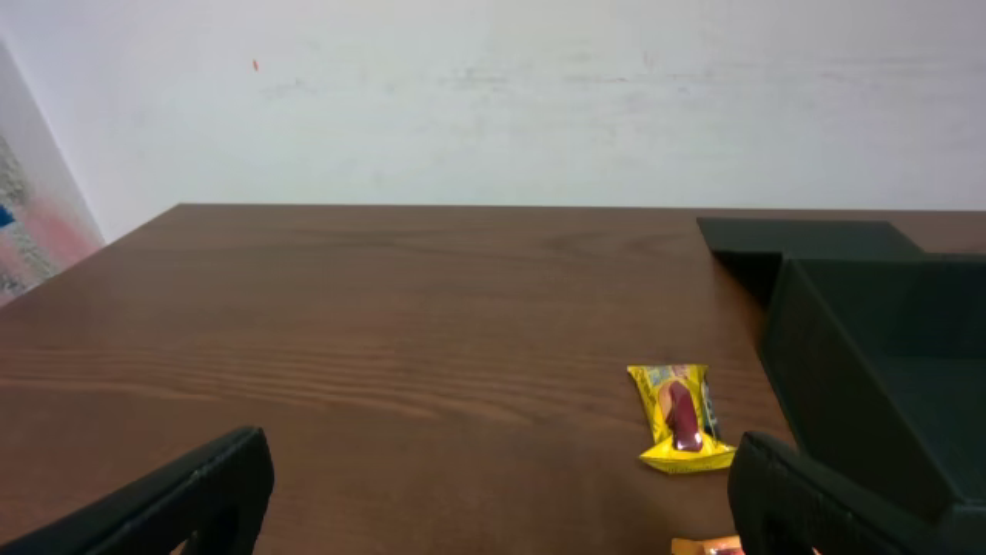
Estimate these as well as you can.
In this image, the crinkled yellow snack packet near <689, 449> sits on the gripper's right.
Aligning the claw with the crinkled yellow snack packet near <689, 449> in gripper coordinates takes 4.1 in right and 5.1 in down.
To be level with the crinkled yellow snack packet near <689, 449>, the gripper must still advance 5.2 in.
